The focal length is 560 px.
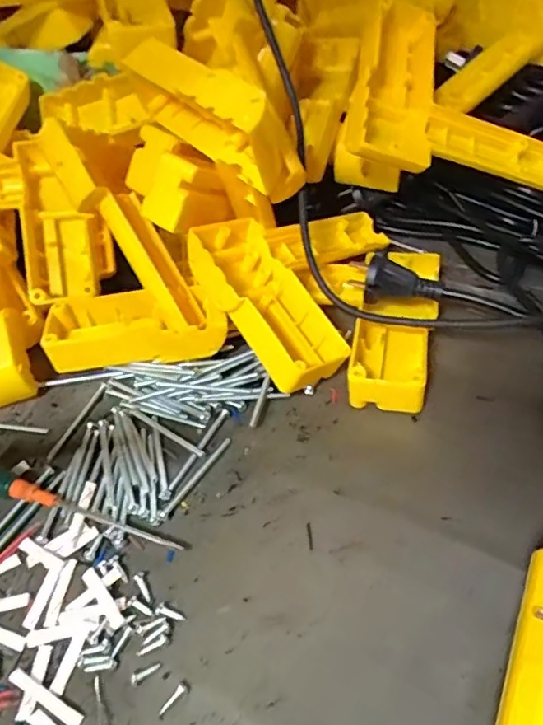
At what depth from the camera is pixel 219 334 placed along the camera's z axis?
1.121 feet

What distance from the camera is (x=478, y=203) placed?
418 mm

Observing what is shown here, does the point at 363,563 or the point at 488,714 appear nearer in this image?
the point at 488,714

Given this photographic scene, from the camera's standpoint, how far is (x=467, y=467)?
0.298 meters

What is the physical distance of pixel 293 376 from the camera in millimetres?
307

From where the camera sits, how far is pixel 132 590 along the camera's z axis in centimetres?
26.5

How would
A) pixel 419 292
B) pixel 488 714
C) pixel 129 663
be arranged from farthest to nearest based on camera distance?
pixel 419 292 → pixel 129 663 → pixel 488 714

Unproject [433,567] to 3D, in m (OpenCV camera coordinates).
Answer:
(0.076, 0.096, 0.261)

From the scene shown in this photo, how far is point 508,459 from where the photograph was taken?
0.300 m

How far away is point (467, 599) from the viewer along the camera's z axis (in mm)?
251

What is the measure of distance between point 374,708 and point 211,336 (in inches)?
8.25

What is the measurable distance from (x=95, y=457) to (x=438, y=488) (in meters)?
0.187

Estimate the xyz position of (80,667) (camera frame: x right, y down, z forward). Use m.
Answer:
(-0.085, 0.135, 0.246)

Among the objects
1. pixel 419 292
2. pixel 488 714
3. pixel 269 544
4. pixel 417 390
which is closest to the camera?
pixel 488 714

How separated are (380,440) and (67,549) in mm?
175

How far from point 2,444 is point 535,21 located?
1.606ft

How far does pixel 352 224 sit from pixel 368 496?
20.5 centimetres

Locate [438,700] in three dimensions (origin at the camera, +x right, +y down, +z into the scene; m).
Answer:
(0.068, 0.138, 0.227)

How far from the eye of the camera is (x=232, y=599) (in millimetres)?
260

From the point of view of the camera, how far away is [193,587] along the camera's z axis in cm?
26.6

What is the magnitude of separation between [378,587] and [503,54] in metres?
0.361

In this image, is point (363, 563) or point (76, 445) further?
point (76, 445)

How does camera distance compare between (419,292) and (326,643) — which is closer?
(326,643)
